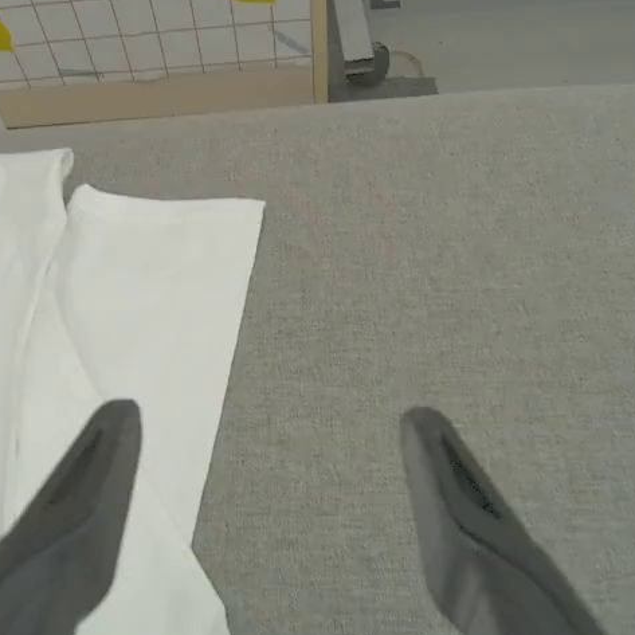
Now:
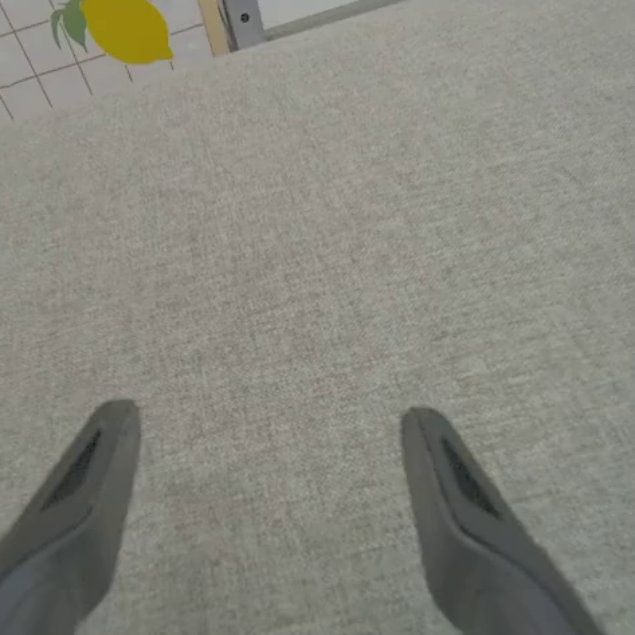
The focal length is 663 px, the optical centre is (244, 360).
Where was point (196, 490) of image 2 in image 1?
[290, 444]
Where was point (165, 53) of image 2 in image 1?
out of view
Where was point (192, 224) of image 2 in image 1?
[303, 281]
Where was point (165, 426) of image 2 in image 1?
[277, 407]
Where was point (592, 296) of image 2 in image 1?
[504, 389]
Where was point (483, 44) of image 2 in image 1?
[508, 186]
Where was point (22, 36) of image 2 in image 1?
out of view
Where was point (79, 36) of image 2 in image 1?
out of view
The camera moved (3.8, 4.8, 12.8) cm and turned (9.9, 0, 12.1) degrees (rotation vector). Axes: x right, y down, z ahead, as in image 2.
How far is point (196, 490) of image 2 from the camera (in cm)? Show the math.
In image 1: (290, 444)
Lens distortion: small
Without the rotation = (290, 444) rotated by (-9.9, 0, -12.1) degrees = (321, 551)
Parallax in x = 321 - 196 = 125 px
Pixels from centre = 321 - 244 = 77 px
Depth = (focal length * move right - pixels from centre * move ahead) / parallax = (663 * 3.8 - 77 * 12.8) / 125 = (2519.4 - 985.6) / 125 = 1533.8 / 125 = 12.3 cm
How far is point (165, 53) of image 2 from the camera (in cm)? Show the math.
In image 1: out of view, so can't triangulate
Estimated depth ~ 73.1 cm
